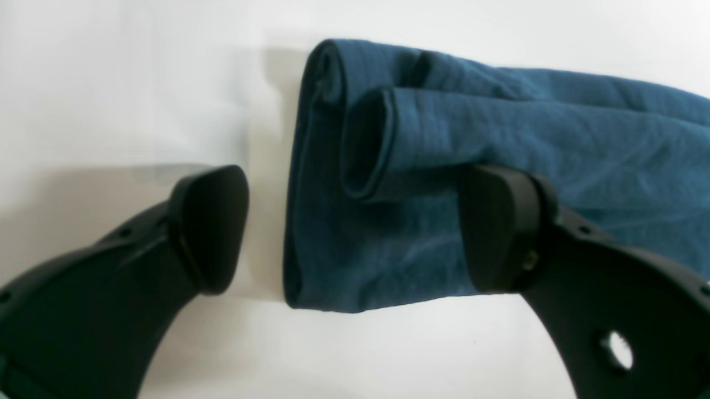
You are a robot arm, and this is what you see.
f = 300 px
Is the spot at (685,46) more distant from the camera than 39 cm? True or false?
False.
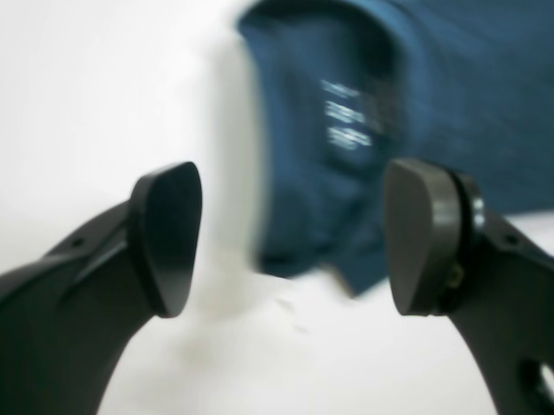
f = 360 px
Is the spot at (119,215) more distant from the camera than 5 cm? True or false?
True.
